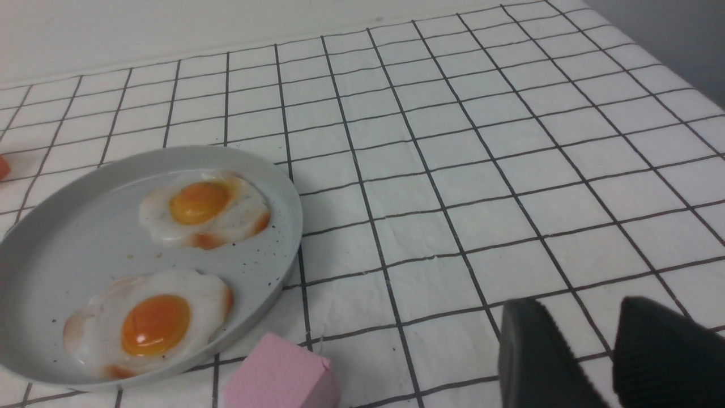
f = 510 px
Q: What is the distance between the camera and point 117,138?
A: Point 117,138 sits about 0.427 m away.
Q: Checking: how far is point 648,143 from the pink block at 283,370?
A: That's roughly 0.296 m.
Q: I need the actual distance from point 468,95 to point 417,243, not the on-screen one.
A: Straight line: 0.173 m.
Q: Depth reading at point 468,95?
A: Roughly 0.428 m from the viewpoint.
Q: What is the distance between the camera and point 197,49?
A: Point 197,49 sits about 0.530 m away.
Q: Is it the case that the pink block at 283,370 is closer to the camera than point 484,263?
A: Yes.
